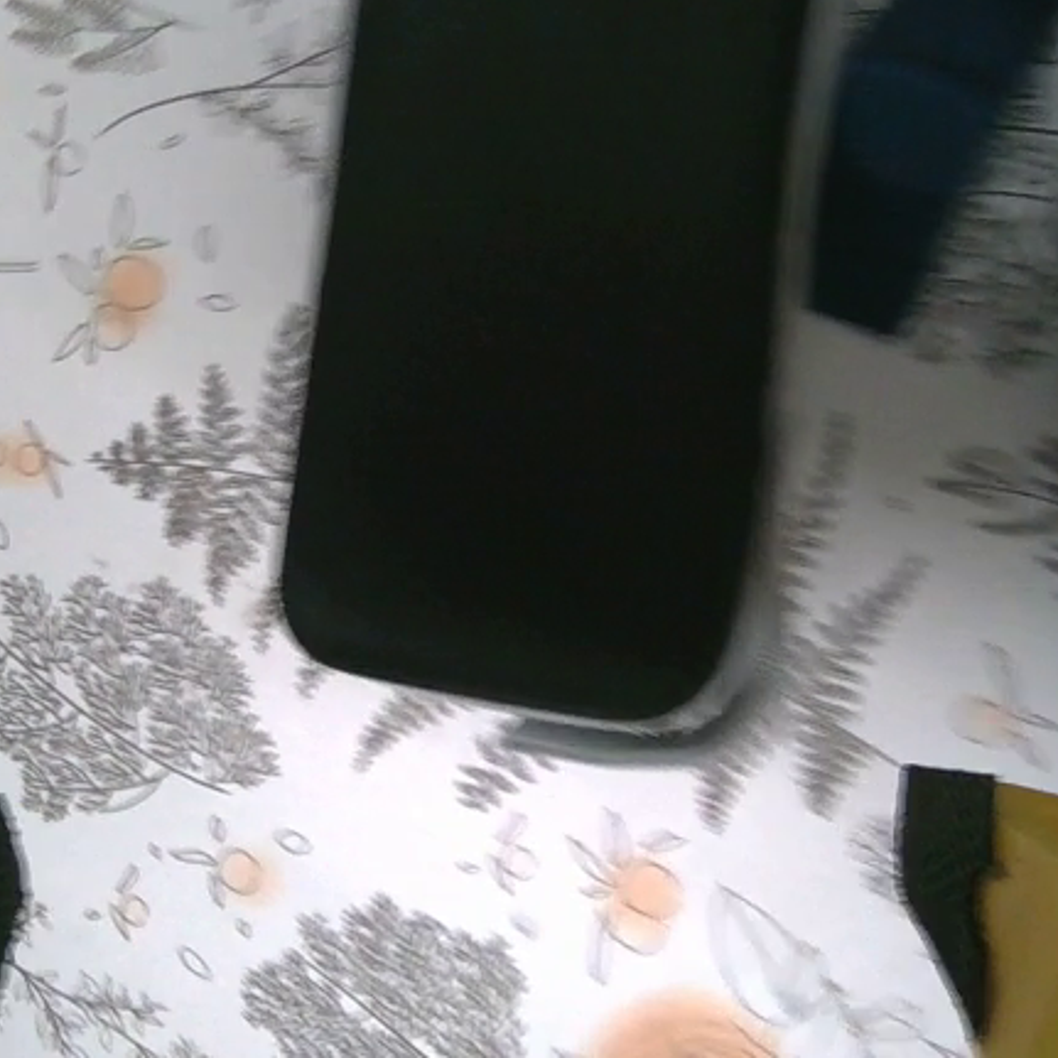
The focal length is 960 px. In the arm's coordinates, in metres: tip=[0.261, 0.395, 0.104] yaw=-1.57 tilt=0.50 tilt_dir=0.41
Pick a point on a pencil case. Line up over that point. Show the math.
Pencil case: at (546, 298)
Where the gripper would land: (531, 718)
Error right in the image ≈ 0.004 m
Error up in the image ≈ 0.061 m
Image right, in the arm's axes = (cos(yaw), sin(yaw)) = (cos(-1.57), sin(-1.57)) = (0.001, -1.000)
Image up, in the arm's axes = (-sin(yaw), cos(yaw)) = (1.000, 0.001)
Move = error right × image right + error up × image up = 0.004 × (0.001, -1.000) + 0.061 × (1.000, 0.001) = (0.061, -0.004) m
Goal = tip + move = (0.261, 0.395) + (0.061, -0.004) = (0.322, 0.391) m
Distance to move = √(0.061² + (-0.004)²) = 0.061 m
Lined up before the move (within 0.02 m)? 0.061 ≥ 0.02, so no
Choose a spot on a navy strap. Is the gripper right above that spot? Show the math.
Navy strap: at (938, 101)
Where the gripper would land: (531, 718)
Error right in the image ≈ 0.065 m
Error up in the image ≈ 0.095 m
Image right, in the arm's axes = (cos(yaw), sin(yaw)) = (cos(-1.57), sin(-1.57)) = (0.001, -1.000)
Image up, in the arm's axes = (-sin(yaw), cos(yaw)) = (1.000, 0.001)
Move = error right × image right + error up × image up = 0.065 × (0.001, -1.000) + 0.095 × (1.000, 0.001) = (0.095, -0.065) m
Goal = tip + move = (0.261, 0.395) + (0.095, -0.065) = (0.356, 0.330) m
Distance to move = √(0.095² + (-0.065)²) = 0.115 m
Lined up (within 0.02 m)? 0.115 ≥ 0.02, so no
